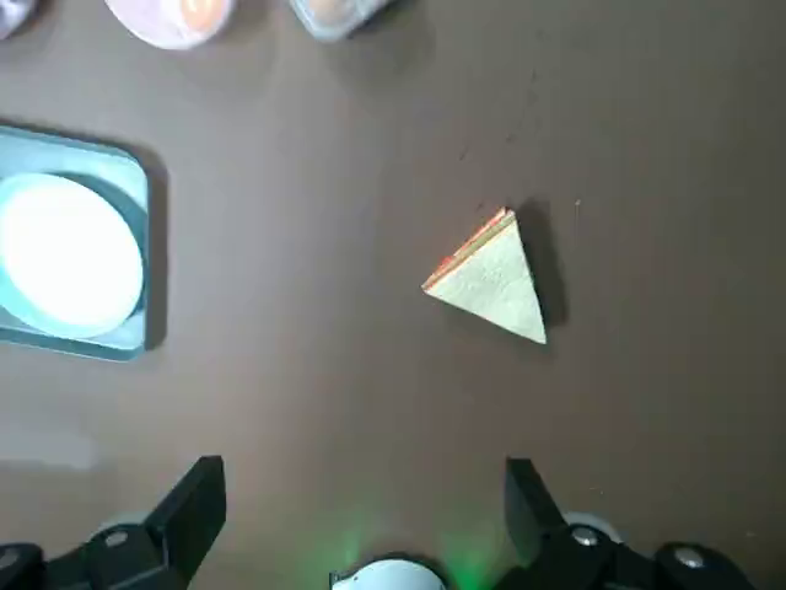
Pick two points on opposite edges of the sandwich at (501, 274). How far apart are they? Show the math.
Actual size ≈ 9.4 cm
Opposite edges: (482, 317), (519, 235)
Size in the image = sqrt((519 - 482)^2 + (317 - 235)^2) = 90 px
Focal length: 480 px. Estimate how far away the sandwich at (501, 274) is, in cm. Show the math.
Depth = focal length * actual size / size in the image = 480 * 9.4 / 90 = 50.1 cm
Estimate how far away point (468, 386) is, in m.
0.581
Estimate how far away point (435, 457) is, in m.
0.616
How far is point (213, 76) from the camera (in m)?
0.476
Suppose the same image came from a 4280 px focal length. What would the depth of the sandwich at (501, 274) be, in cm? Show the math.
Depth = focal length * actual size / size in the image = 4280 * 9.4 / 90 = 447.0 cm
